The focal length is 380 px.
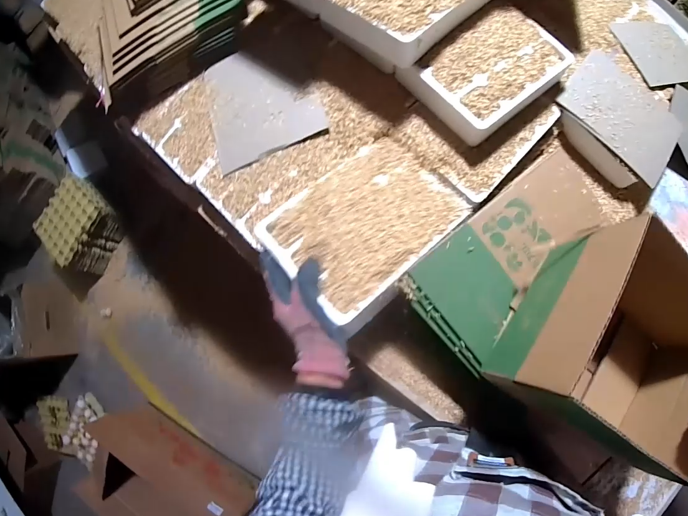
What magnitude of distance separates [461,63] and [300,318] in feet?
1.352

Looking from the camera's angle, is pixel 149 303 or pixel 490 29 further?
pixel 149 303

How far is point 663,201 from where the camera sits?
0.556 metres

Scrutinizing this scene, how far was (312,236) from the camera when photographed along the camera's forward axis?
47.8 cm

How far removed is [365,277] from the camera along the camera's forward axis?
44.6 cm

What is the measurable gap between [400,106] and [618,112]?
383 millimetres

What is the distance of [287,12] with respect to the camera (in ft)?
2.046

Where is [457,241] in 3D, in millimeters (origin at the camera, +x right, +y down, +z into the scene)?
(136, -21, 446)

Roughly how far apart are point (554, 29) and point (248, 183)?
24.31 inches

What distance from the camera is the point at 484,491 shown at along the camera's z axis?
230 millimetres

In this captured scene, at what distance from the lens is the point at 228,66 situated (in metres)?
0.608

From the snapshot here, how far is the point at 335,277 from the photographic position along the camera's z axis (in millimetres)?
448

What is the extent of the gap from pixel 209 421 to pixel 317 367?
1.068 metres

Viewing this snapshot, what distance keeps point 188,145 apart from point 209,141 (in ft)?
0.127

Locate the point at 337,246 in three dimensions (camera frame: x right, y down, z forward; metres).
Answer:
(-0.007, -0.014, 0.465)

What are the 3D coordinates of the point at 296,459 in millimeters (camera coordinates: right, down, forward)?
(-58, 210, 363)

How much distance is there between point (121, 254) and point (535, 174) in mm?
1572

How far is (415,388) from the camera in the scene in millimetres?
550

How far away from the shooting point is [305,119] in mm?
566
